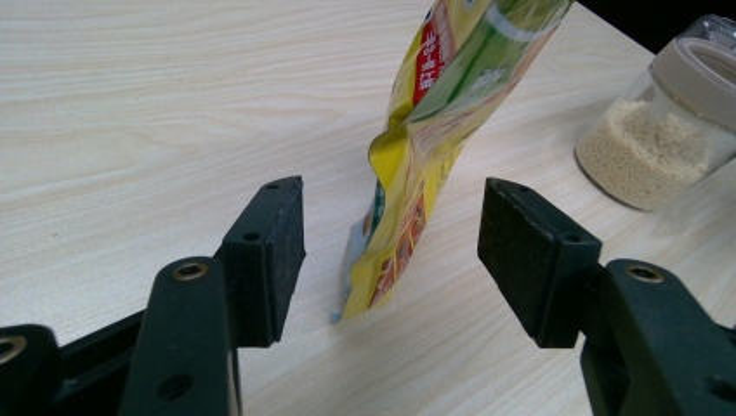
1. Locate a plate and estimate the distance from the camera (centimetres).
plate not found
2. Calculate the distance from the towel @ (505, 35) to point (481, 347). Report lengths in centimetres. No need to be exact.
not found
3. closest to cam between the jar and point (32, 193)?
point (32, 193)
